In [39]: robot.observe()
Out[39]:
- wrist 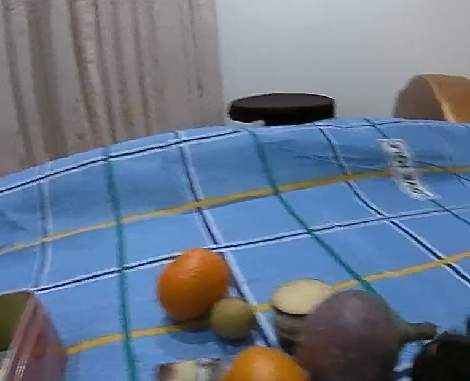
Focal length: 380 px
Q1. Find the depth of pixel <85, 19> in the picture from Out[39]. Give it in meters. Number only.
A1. 1.321

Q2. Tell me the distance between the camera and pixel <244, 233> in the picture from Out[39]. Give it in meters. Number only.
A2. 0.314

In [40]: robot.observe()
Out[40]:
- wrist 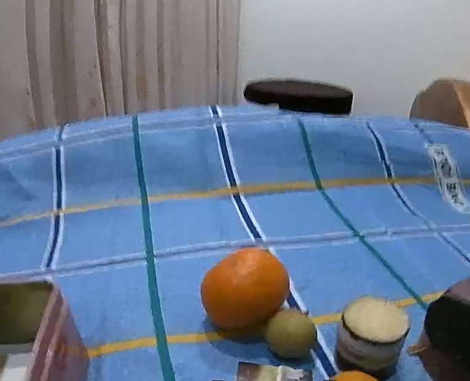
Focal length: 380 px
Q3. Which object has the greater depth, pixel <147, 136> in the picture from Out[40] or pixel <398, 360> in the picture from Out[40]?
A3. pixel <147, 136> in the picture from Out[40]

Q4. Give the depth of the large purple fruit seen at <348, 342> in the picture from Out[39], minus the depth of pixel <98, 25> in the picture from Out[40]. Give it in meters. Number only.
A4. -1.135

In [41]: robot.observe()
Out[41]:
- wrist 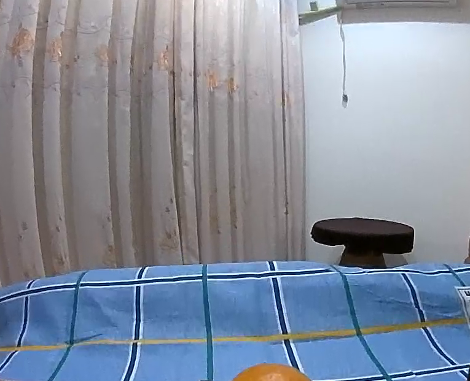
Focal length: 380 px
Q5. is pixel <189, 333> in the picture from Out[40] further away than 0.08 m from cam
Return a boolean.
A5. True

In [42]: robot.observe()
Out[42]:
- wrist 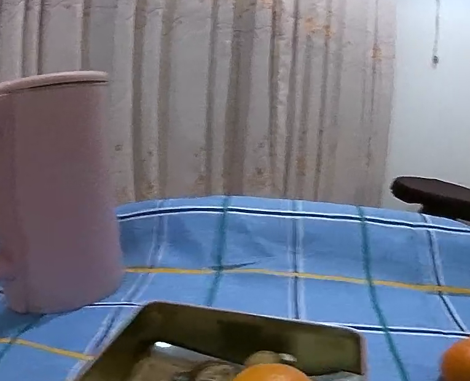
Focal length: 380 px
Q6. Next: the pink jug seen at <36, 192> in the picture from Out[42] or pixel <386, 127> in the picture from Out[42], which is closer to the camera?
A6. pink jug seen at <36, 192> in the picture from Out[42]

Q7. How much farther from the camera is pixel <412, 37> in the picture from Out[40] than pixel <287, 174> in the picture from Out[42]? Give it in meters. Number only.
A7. 0.488

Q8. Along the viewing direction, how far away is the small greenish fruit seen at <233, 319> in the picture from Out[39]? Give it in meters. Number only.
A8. 0.193

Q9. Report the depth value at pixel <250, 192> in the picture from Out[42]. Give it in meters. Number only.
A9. 1.483

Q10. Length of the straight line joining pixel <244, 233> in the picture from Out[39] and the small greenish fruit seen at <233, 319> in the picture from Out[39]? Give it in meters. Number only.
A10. 0.125

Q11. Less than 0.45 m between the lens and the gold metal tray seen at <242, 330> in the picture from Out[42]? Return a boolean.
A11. True

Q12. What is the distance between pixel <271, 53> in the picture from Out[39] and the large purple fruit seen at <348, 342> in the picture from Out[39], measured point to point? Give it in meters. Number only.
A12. 2.584

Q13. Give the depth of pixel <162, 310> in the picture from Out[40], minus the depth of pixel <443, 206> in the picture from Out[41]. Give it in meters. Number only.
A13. -2.095

